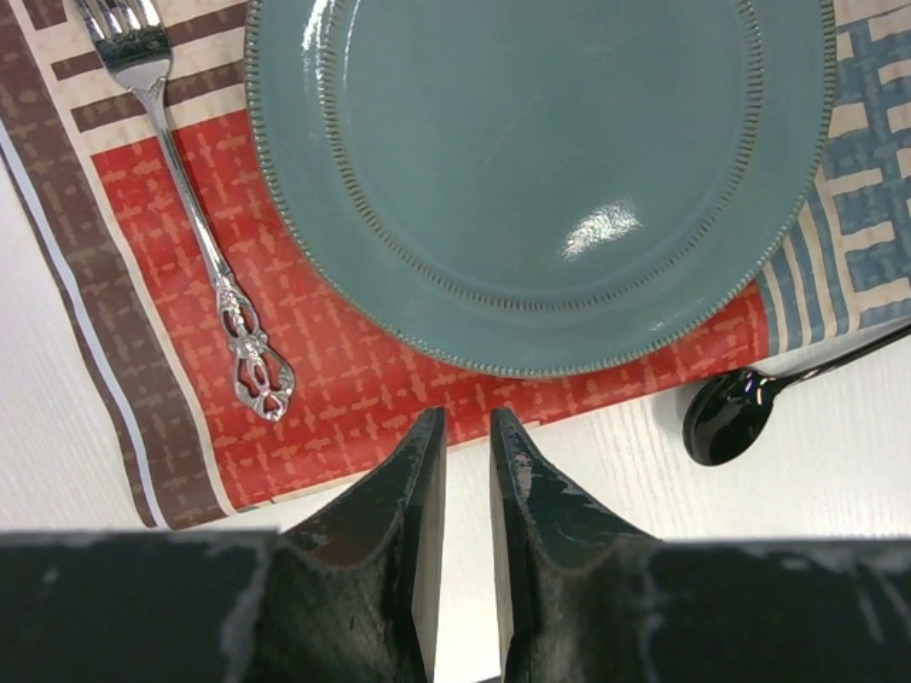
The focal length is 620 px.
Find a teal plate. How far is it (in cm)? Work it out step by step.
Pixel: (538, 157)
Edge pixels: (269, 188), (807, 188)
Span in the image = 807 − 269 = 538 px
Actual span ≈ 20.8 cm
Depth = focal length × actual span / span in the image = 620 × 20.8 / 538 = 24.0 cm
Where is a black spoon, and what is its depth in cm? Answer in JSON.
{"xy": [728, 413], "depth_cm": 26.9}
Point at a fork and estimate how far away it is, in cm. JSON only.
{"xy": [144, 78], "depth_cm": 23.2}
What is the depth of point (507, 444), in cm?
11.6
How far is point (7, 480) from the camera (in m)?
0.266
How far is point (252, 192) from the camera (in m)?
0.246
